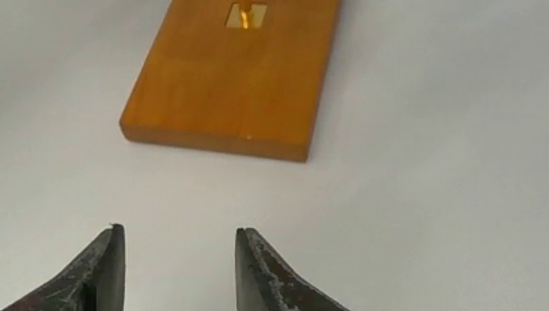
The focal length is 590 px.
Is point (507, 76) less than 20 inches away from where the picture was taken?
yep
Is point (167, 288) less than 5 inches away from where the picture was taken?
nope
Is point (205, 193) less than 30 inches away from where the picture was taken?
yep
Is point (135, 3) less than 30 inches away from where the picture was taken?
yep
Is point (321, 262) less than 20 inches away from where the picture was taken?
yep
